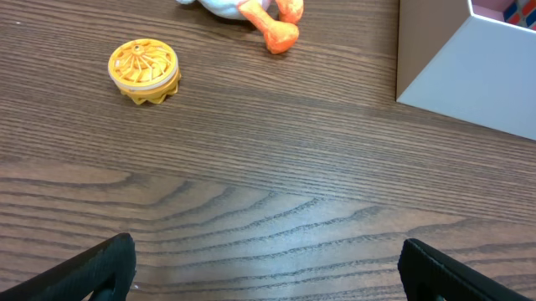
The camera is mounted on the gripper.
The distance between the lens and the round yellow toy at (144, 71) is 202 millimetres.
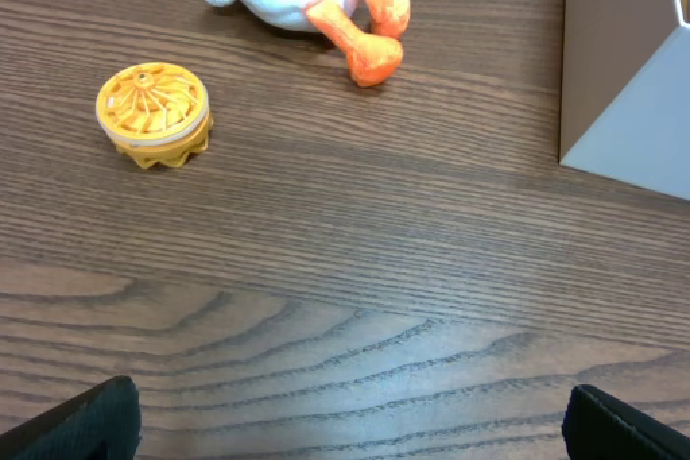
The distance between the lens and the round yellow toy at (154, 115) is 202 millimetres.
